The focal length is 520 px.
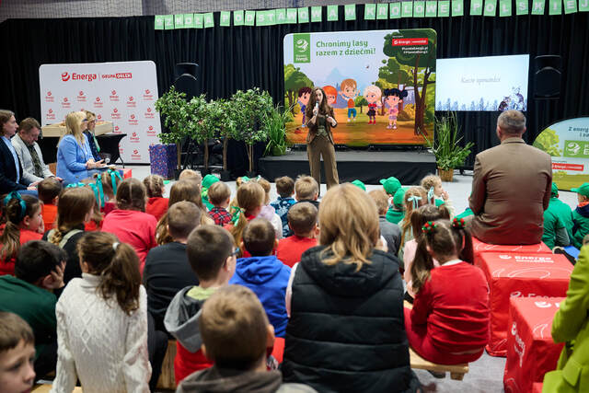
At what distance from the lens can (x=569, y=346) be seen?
1.89 m

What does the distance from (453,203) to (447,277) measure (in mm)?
4505

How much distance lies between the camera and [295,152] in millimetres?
8945

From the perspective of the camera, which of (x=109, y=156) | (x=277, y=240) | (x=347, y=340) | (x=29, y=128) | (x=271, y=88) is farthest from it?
(x=271, y=88)

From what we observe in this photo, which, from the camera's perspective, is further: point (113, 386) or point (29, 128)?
point (29, 128)

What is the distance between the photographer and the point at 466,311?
2160 mm

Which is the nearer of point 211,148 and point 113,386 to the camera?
point 113,386

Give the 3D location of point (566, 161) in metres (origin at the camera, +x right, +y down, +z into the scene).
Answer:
(3.69, -0.47, 7.10)

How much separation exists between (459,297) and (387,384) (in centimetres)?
62

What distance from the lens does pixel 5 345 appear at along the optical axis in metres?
1.40

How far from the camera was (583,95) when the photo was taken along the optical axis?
866 cm

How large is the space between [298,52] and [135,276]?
762 centimetres

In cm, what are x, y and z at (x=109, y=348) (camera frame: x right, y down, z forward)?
(-69, 57, 196)

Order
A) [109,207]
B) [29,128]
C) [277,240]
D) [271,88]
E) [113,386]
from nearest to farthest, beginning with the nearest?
1. [113,386]
2. [277,240]
3. [109,207]
4. [29,128]
5. [271,88]

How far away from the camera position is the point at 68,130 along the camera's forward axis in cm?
511

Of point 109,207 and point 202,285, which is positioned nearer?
point 202,285

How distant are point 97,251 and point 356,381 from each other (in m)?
1.07

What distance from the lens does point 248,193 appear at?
3264mm

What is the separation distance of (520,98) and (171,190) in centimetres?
657

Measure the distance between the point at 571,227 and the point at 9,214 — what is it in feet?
12.7

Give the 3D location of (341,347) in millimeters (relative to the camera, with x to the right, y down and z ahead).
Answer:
(153, 487, 1689)

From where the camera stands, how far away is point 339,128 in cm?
916

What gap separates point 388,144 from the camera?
898cm
